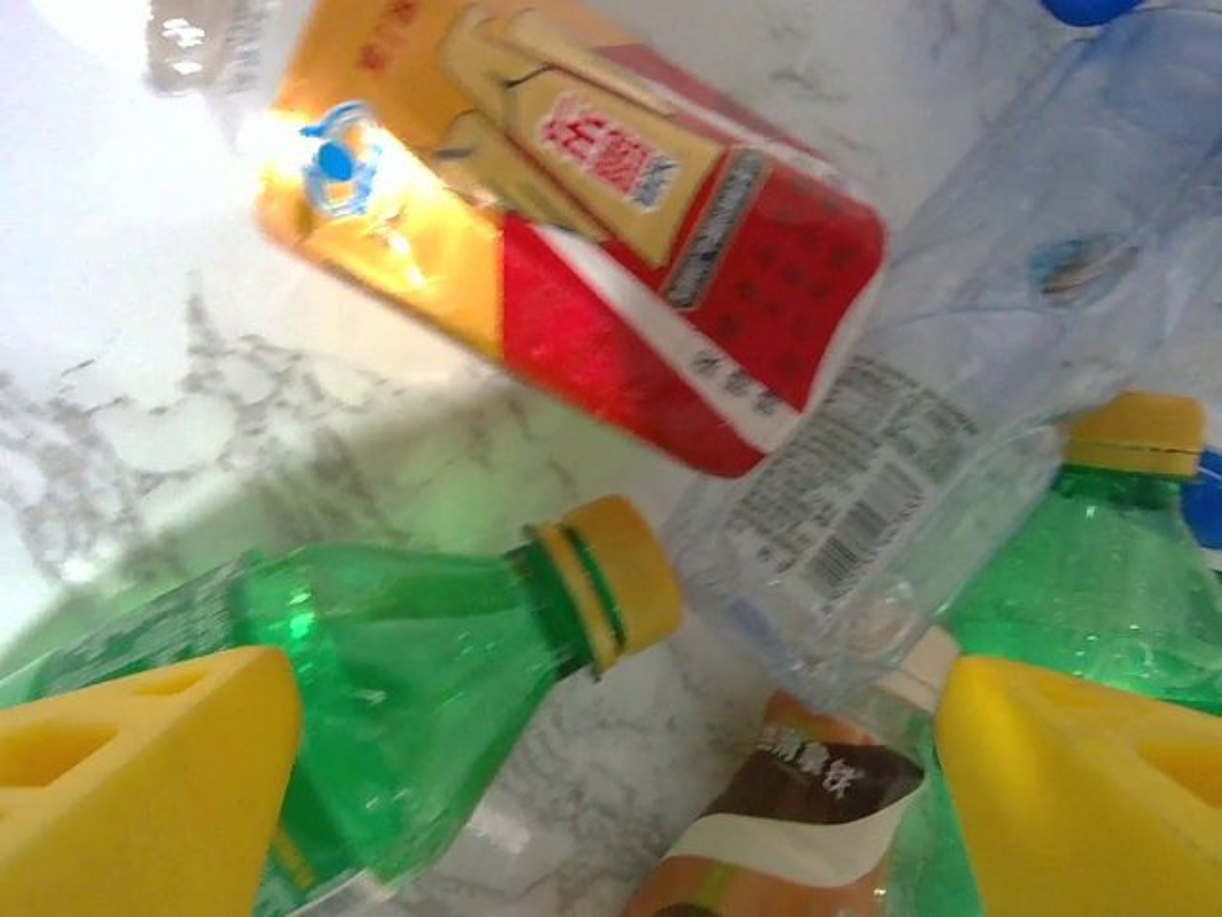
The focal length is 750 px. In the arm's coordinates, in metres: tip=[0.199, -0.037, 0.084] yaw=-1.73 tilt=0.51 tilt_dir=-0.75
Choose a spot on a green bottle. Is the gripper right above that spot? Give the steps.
Green bottle: at (384, 677)
Going straight down, the gripper lands at: (550, 601)
Error right in the picture ≈ -0.028 m
Error up in the picture ≈ -0.007 m
Picture right, in the arm's axes = (cos(yaw), sin(yaw)) = (cos(-1.73), sin(-1.73)) = (-0.159, -0.987)
Picture up, in the arm's axes = (-sin(yaw), cos(yaw)) = (0.987, -0.159)
Move = error right · picture right + error up · picture up = -0.028 · (-0.159, -0.987) + (-0.007) · (0.987, -0.159) = (-0.002, 0.029) m
Goal = tip + move = (0.199, -0.037) + (-0.002, 0.029) = (0.197, -0.008) m
Distance to move = √((-0.002)² + 0.029²) = 0.029 m
Lined up (within 0.02 m)? 0.029 ≥ 0.02, so no
